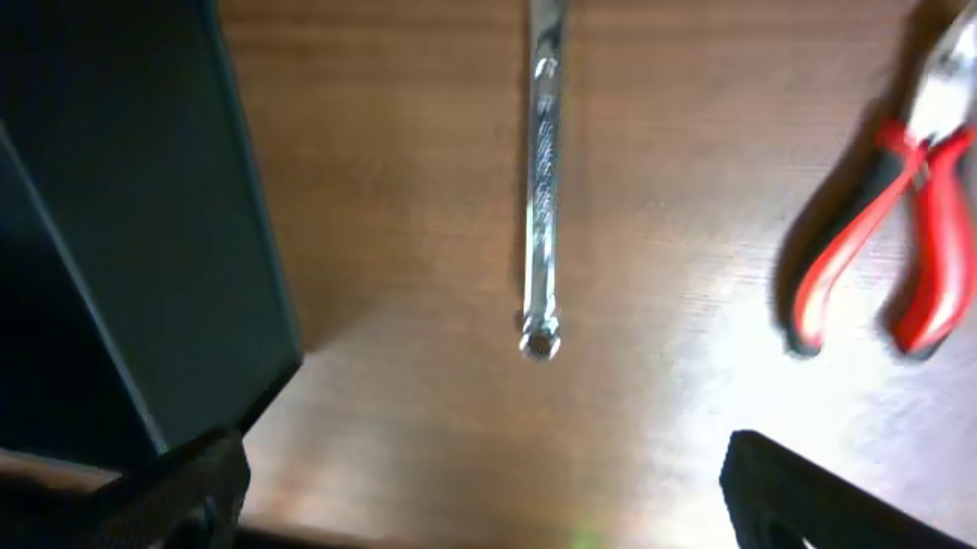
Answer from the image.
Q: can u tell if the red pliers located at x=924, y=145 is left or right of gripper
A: right
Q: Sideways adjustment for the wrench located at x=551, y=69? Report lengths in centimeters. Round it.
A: 2 right
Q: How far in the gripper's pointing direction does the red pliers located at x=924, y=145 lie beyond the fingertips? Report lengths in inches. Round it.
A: 3
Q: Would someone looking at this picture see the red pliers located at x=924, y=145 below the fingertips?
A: no
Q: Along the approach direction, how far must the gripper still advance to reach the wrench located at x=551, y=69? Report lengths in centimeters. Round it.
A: 10
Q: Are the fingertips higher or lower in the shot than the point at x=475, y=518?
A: higher
